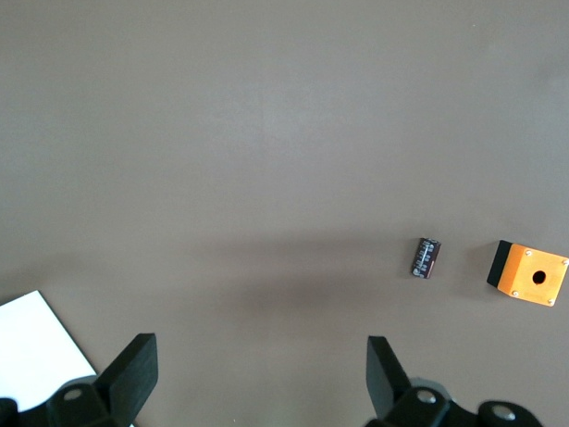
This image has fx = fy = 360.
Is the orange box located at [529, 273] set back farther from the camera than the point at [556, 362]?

No

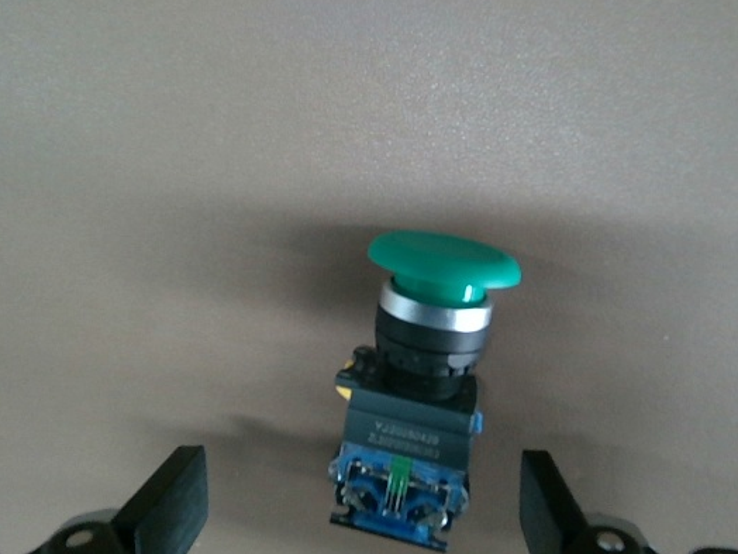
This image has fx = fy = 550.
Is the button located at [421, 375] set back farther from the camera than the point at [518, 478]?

No

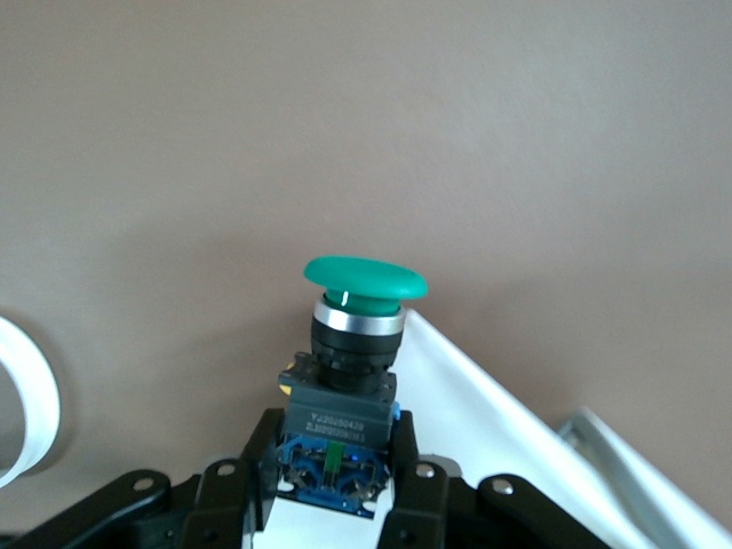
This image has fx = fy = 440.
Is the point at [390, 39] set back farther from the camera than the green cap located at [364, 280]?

Yes

